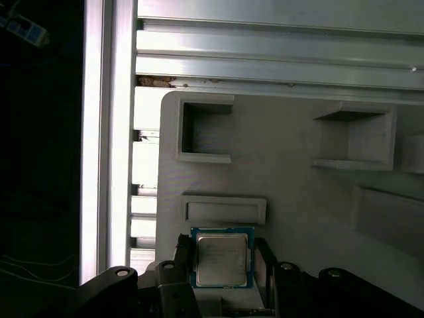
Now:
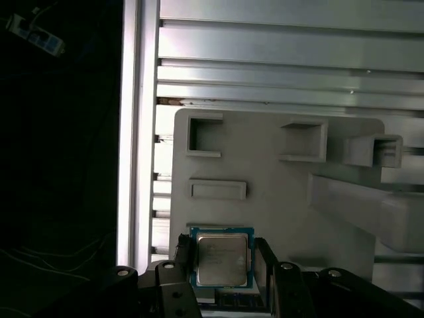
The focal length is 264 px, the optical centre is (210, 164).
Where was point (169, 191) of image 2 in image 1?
[154, 211]
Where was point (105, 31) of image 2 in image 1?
hidden
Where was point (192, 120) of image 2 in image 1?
[187, 107]
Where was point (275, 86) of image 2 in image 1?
[306, 60]
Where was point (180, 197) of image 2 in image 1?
[169, 221]
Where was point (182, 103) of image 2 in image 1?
[173, 85]
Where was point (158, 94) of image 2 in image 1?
[137, 71]
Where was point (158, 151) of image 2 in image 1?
[139, 153]
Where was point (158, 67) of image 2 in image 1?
[138, 32]
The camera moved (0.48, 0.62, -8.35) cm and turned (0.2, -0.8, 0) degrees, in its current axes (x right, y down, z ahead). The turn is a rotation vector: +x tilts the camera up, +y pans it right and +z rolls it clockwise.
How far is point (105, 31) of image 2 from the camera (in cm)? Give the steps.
In image 1: hidden, so can't triangulate
Depth by eye ≈ 109.2 cm
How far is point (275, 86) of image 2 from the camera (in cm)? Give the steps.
In image 1: (306, 60)
Lens distortion: small
Corrected for the turn = (306, 60) rotated by (-0.2, 0.8, 0) degrees = (310, 61)
Shift in x = 310 - 275 = 35 px
Pixels from centre = 310 - 210 = 100 px
Depth = (focal length * move right - pixels from centre * move ahead) / shift = (264 * 0.48 - 100 * (-8.35)) / 35 = (126.72 - (-835)) / 35 = 961.72 / 35 = 27.5 cm
